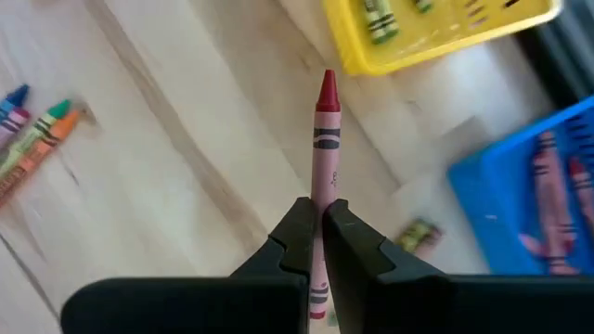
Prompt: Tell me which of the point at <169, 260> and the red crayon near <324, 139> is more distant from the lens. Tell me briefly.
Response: The point at <169, 260> lies farther out.

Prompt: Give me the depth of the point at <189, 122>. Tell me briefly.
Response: 19.4 cm from the camera.

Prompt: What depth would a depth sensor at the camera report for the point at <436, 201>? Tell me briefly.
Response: It's about 20.8 cm away.

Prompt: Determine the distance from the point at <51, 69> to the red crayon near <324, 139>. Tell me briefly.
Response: Looks like 19.2 cm.

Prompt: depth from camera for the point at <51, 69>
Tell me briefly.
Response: I'd estimate 18.7 cm.

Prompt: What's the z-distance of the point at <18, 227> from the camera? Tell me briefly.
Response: Approximately 18.4 cm.

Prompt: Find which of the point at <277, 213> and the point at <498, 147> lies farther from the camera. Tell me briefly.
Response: Looks like the point at <277, 213>.

